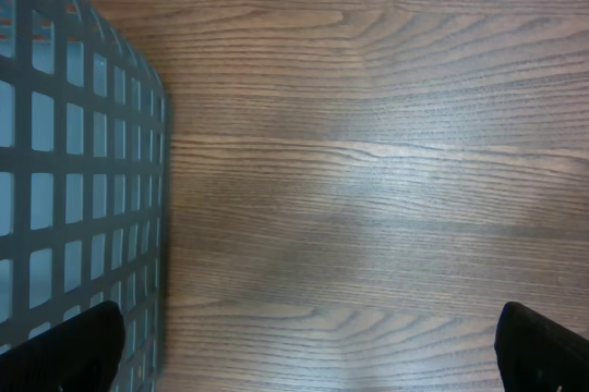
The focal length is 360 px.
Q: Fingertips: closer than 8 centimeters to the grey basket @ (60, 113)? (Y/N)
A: N.
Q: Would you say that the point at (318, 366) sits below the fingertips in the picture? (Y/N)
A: Y.
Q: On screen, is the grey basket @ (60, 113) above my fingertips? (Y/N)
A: Y.
